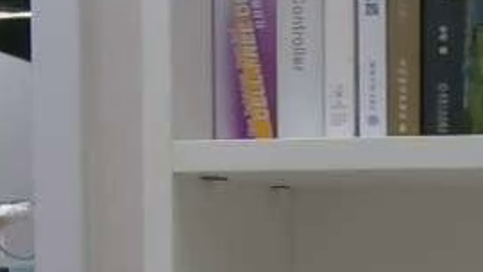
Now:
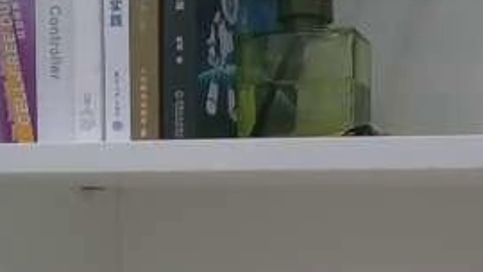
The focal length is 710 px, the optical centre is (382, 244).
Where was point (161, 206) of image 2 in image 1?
[340, 205]
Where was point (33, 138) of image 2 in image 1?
[272, 134]
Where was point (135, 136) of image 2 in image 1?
[389, 131]
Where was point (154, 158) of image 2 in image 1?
[450, 154]
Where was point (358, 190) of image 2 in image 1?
out of view
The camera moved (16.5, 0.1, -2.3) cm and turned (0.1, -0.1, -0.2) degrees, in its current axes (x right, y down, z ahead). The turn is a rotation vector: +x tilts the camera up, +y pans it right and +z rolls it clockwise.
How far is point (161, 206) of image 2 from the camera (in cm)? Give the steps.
In image 1: (340, 205)
Lens distortion: small
Without the rotation = (340, 205) rotated by (-0.1, 0.1, 0.2) degrees = (341, 206)
Parallax in x = 341 - 161 = 180 px
Pixels from centre = 341 - 382 = -41 px
Depth = (focal length × move right - pixels from centre × move ahead) / parallax = (710 × 16.5 - (-41) × (-2.3)) / 180 = (11715 - 94.3) / 180 = 11620.7 / 180 = 64.6 cm
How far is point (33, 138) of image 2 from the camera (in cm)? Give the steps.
In image 1: (272, 134)
Lens distortion: small
Without the rotation = (272, 134) rotated by (-0.1, 0.1, 0.2) degrees = (274, 135)
Parallax in x = 274 - 33 = 241 px
Pixels from centre = 274 - 382 = -108 px
Depth = (focal length × move right - pixels from centre × move ahead) / parallax = (710 × 16.5 - (-108) × (-2.3)) / 241 = (11715 - 248.4) / 241 = 11466.6 / 241 = 47.6 cm
